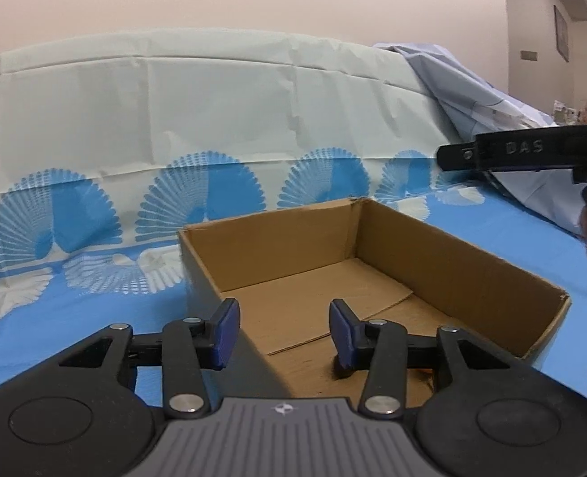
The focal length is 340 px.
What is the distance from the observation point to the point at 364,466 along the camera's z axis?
4.5cm

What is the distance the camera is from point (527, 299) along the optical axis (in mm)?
276

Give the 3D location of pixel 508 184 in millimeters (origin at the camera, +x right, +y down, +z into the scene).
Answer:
(699, -169, 906)

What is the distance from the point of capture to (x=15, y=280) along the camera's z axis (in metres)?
0.43

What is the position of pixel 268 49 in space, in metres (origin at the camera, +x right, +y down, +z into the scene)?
(-0.054, -0.410, 0.643)

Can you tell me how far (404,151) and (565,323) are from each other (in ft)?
2.16

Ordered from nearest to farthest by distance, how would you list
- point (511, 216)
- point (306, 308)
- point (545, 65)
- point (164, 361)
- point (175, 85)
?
1. point (164, 361)
2. point (306, 308)
3. point (175, 85)
4. point (511, 216)
5. point (545, 65)

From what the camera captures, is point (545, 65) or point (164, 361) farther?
point (545, 65)

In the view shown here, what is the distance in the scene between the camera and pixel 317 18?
81.6 centimetres

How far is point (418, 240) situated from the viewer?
1.374 feet

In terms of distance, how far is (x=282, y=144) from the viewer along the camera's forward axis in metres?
0.70

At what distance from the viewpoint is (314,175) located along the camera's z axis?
0.75 meters

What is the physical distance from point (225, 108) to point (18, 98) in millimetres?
412

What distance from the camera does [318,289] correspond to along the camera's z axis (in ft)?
1.50

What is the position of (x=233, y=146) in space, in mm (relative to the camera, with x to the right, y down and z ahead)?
(-120, -183, 639)

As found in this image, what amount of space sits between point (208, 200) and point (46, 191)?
0.31m

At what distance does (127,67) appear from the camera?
498mm

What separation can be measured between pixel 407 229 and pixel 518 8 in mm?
3000

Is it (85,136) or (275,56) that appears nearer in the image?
(85,136)

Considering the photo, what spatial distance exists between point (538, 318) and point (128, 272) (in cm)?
57.4

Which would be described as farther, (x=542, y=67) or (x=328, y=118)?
(x=542, y=67)

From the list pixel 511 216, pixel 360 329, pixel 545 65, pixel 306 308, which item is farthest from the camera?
pixel 545 65

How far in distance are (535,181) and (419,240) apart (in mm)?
712
